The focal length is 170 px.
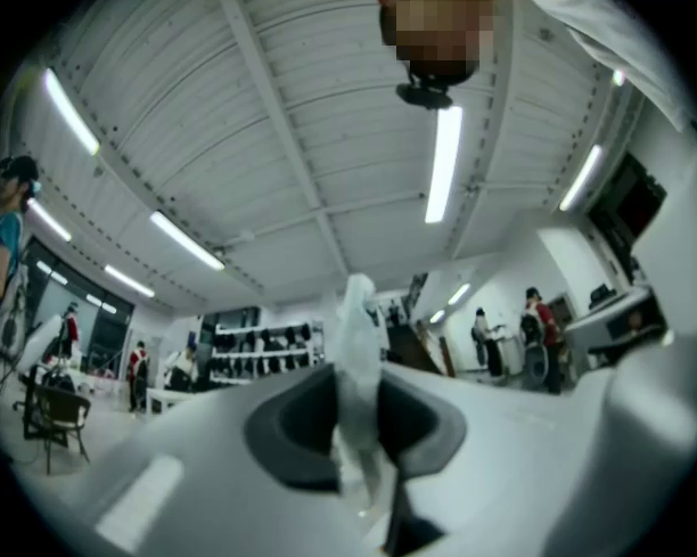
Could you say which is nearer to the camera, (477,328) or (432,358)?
(477,328)

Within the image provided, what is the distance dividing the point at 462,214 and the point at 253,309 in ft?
22.99

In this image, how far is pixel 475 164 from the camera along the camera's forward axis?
153.1cm

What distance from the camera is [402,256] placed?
3057 mm

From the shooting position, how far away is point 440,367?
435.8 cm

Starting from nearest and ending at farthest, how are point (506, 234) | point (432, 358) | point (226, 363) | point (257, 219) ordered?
point (257, 219) < point (226, 363) < point (506, 234) < point (432, 358)

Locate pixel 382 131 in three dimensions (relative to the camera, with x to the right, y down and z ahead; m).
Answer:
(0.307, -1.357, 1.280)

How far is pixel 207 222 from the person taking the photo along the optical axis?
185.3 centimetres

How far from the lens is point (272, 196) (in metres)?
1.75

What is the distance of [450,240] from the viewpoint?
274.1 centimetres

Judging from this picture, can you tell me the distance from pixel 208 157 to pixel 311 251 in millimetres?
1823

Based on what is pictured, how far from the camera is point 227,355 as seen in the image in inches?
92.51

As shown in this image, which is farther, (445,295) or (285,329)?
(445,295)

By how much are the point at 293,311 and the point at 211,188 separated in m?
4.54

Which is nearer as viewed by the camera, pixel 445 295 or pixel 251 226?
pixel 251 226

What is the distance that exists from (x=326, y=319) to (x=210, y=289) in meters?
2.82

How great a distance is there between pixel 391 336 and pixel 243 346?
490.9 centimetres

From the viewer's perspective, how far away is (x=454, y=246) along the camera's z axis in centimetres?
266.0

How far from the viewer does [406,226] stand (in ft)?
7.80

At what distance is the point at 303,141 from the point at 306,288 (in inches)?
95.75

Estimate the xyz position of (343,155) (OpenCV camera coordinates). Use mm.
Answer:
(-52, -1204, 1465)

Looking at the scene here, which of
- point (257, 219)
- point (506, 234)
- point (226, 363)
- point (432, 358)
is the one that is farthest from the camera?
point (432, 358)

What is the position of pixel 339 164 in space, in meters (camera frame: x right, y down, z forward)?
(-0.088, -1.153, 1.546)
